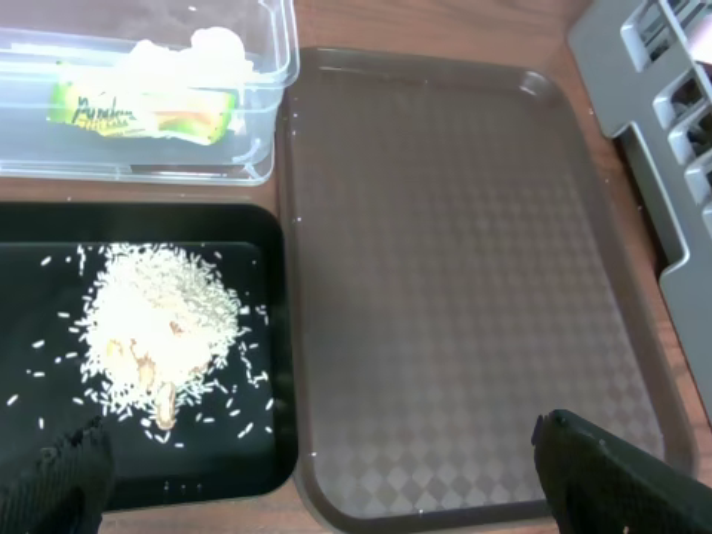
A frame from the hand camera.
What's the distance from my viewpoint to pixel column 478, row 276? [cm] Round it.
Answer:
Close to 40 centimetres.
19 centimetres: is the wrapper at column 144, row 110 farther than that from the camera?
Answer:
yes
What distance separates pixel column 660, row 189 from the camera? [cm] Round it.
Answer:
The depth is 45 centimetres.
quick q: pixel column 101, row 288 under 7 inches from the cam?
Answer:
no
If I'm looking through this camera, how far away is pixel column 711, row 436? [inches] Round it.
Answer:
16 inches or so.
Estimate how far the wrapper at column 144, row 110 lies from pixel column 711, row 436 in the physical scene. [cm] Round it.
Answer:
About 49 centimetres apart.
